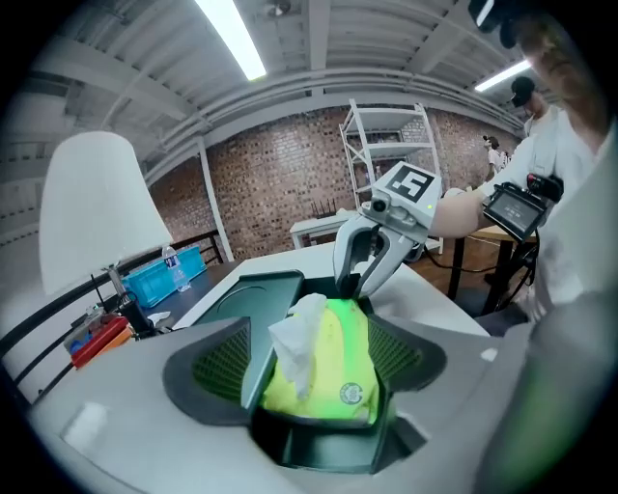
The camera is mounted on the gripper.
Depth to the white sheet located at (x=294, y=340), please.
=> 10.1 cm
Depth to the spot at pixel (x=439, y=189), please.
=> 13.7 cm
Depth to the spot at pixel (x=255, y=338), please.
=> 13.3 cm
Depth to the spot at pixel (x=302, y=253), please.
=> 60.2 cm
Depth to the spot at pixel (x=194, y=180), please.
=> 208.9 cm
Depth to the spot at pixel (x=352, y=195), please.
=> 202.2 cm
